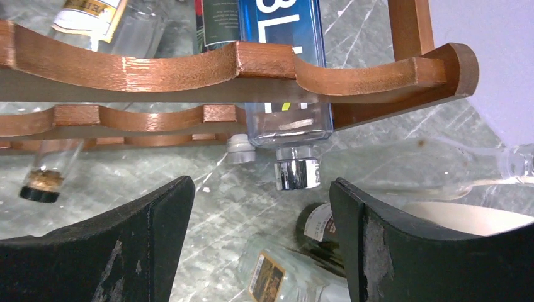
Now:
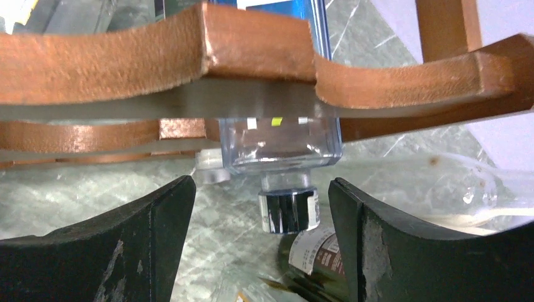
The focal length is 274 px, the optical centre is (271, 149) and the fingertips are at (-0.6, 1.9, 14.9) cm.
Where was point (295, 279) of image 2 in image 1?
[311, 250]
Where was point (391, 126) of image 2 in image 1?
[377, 110]
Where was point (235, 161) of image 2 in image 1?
[256, 136]
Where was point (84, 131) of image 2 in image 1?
[152, 117]
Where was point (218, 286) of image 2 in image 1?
[244, 252]
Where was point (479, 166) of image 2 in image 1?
[458, 146]
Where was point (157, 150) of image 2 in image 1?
[199, 134]
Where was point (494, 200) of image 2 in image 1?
[472, 173]
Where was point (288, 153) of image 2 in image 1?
[294, 130]
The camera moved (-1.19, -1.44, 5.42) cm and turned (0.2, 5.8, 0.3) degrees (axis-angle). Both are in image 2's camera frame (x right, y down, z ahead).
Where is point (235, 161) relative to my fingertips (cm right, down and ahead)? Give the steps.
Same point in image 1: (256, 136)
Lens distortion: small
Without the rotation = (256, 136) rotated by (-0.2, -5.8, -0.3) degrees = (228, 137)
Shift in y = 137 - 161 = -24 px
Pixels from centre = 137 - 149 = -12 px
Depth = (focal length × move down - pixels from centre × move ahead) / shift = (274 × (-1.44) - (-12) × 5.42) / (-24) = (-394.56 - (-65.04)) / (-24) = -329.52 / (-24) = 13.7 cm
Right of the camera = (x - centre x) × depth / focal length = (235 - 271) × 13.7 / 274 = -1.8 cm
Down from the camera = (y - centre y) × depth / focal length = (161 - 149) × 13.7 / 274 = 0.6 cm
From the fingertips = (right, down, depth) - fingertips = (-1.8, 0.6, 13.7) - (-0.6, 1.9, 14.9) = (-1.2, -1.3, -1.2) cm
Between the fingers? maybe
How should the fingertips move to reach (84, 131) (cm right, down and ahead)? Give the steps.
Same point in image 1: (152, 117)
Lens distortion: small
Without the rotation = (152, 117) rotated by (-0.2, -5.8, -0.3) degrees = (117, 117)
Shift in x = 117 - 84 = 33 px
Pixels from centre = 117 - 271 = -154 px
Depth = (focal length × move right - pixels from centre × move ahead) / shift = (274 × (-1.19) - (-154) × 5.42) / 33 = (-326.06 - (-834.68)) / 33 = 508.62 / 33 = 15.4 cm
Right of the camera ≈ -10.7 cm
Down from the camera ≈ -1.0 cm
From the fingertips = (right, down, depth) - fingertips = (-10.7, -1.0, 15.4) - (-0.6, 1.9, 14.9) = (-10.1, -2.9, 0.5) cm
Between the fingers? no
